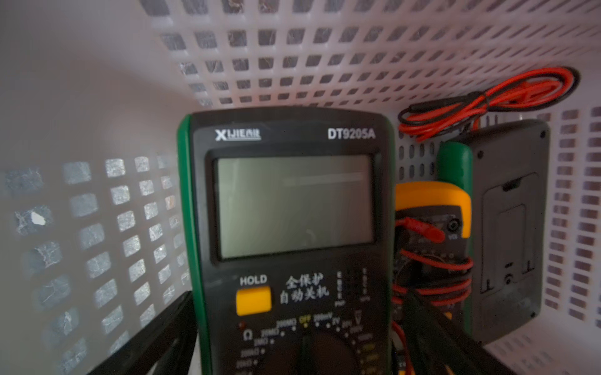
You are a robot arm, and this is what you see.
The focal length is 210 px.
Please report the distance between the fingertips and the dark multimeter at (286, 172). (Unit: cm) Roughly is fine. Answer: 6 cm.
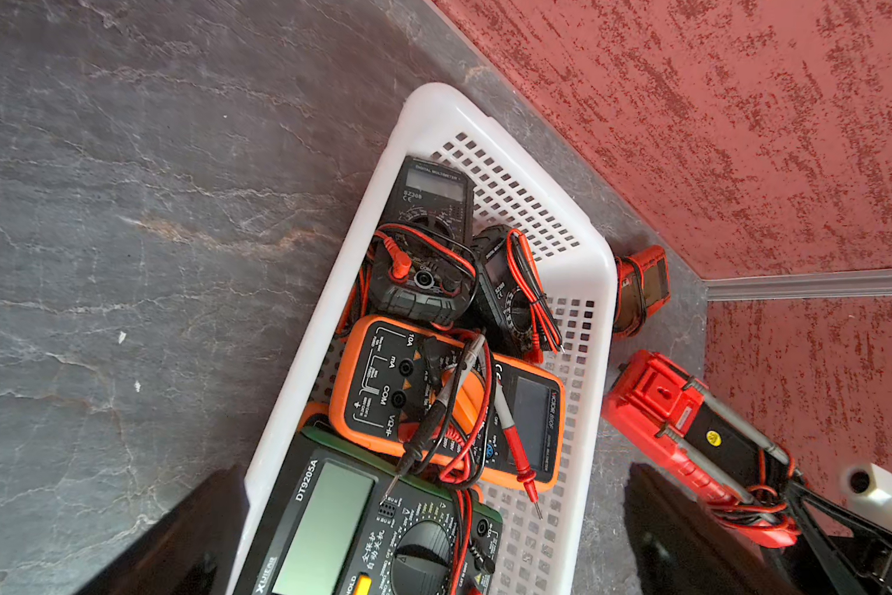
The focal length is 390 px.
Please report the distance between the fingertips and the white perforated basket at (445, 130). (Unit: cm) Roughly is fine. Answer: 24 cm.
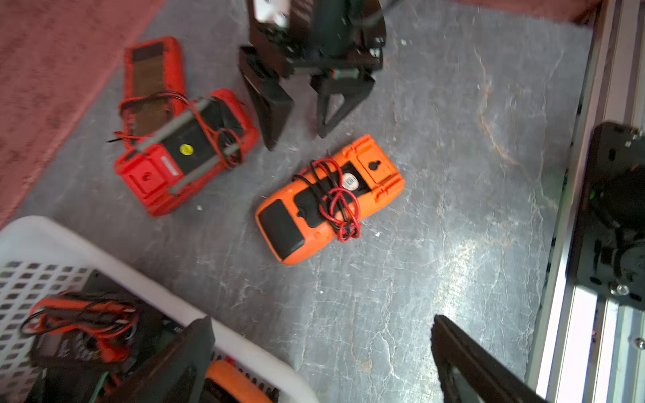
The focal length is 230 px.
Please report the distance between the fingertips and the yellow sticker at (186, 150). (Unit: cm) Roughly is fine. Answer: 27 cm.
